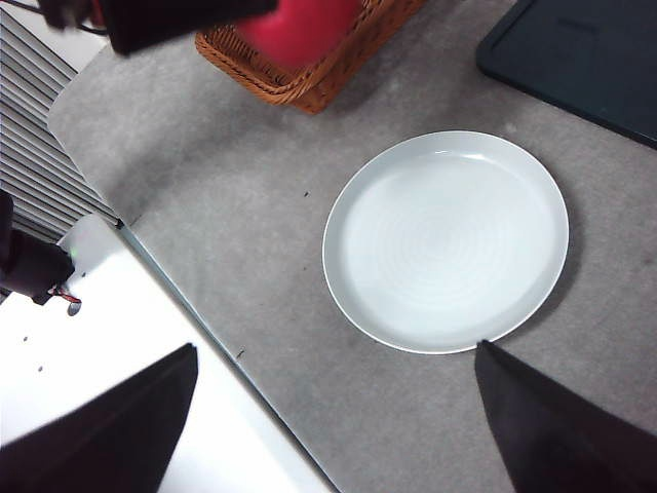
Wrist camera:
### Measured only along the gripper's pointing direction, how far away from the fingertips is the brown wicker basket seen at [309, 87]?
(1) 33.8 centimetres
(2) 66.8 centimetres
1

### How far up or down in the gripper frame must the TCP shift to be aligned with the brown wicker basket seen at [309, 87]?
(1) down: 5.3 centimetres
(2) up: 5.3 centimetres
2

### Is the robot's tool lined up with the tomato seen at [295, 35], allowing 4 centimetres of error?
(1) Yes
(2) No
2

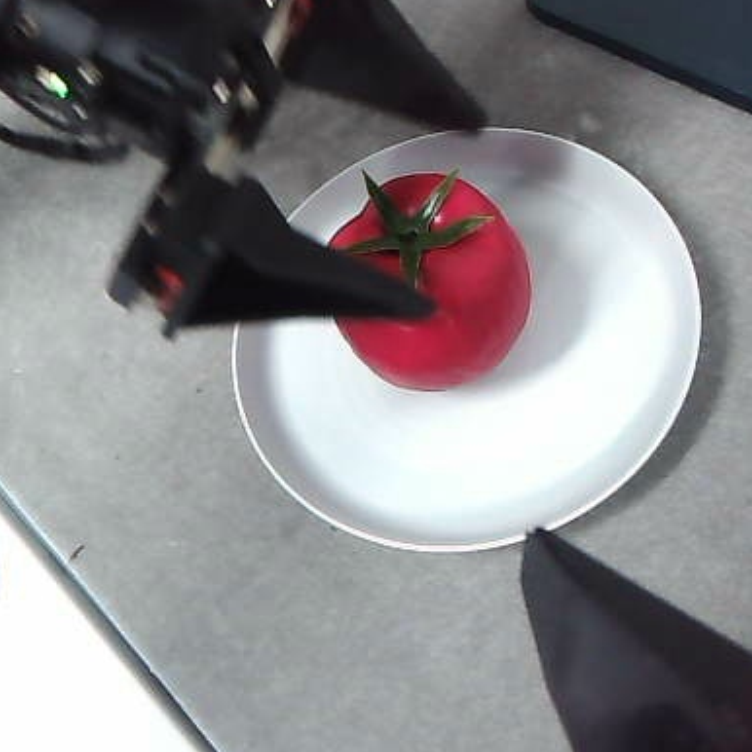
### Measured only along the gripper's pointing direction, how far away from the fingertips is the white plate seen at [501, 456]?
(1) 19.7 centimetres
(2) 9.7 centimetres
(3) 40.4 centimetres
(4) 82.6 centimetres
1

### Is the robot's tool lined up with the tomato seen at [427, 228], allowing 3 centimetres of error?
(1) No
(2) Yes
1

